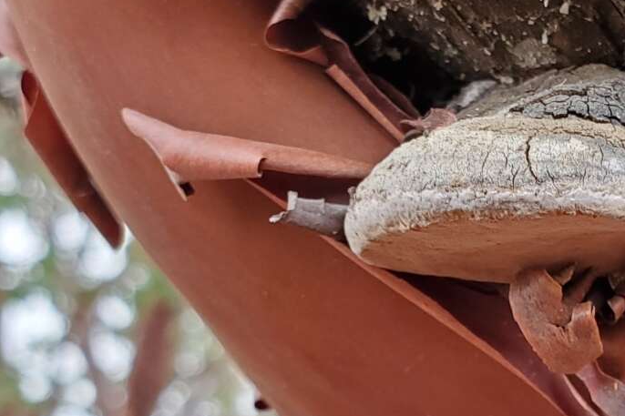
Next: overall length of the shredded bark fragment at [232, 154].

2.1 inches

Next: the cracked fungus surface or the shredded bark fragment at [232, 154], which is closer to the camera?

The cracked fungus surface

